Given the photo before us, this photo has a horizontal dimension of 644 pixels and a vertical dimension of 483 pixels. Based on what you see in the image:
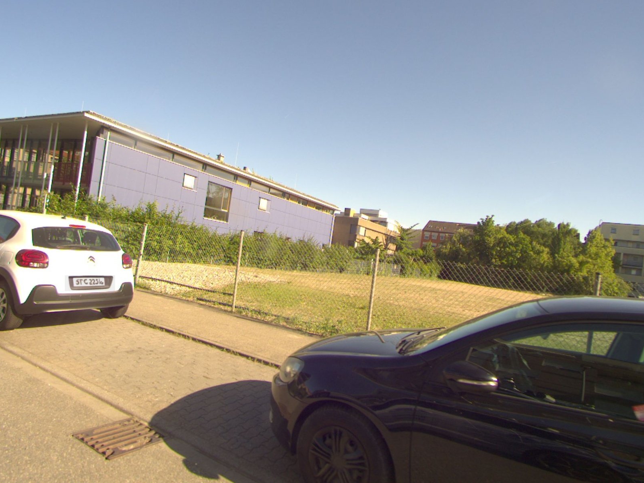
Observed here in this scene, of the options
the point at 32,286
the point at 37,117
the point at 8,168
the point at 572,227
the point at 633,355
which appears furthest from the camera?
the point at 572,227

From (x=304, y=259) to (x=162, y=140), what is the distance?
12.1m

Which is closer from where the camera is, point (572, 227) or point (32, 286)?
point (32, 286)

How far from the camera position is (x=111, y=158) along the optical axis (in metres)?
23.7

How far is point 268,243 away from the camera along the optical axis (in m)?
21.9

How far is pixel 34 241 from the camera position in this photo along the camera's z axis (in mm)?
5041

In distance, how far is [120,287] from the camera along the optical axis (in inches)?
228

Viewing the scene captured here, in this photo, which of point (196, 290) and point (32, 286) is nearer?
point (32, 286)

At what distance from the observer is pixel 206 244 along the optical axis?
1807 centimetres

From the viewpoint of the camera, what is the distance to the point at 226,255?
19.3 m

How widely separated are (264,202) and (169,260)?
812 inches

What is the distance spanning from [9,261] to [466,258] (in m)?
57.5

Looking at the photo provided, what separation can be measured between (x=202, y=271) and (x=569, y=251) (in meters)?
66.8

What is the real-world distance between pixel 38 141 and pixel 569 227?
60704mm

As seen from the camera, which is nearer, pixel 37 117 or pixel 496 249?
pixel 37 117

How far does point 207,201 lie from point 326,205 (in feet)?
49.6

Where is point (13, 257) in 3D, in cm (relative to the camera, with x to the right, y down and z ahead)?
(-392, 19, 498)

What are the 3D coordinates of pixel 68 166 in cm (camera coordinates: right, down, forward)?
(-1557, -442, 2421)

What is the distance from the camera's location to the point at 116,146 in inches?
939

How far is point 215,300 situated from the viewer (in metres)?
9.04

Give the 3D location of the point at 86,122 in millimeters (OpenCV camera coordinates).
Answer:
(-13397, -6473, 22525)

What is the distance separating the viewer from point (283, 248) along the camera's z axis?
23268 millimetres

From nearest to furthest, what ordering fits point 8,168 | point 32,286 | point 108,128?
point 32,286 → point 108,128 → point 8,168
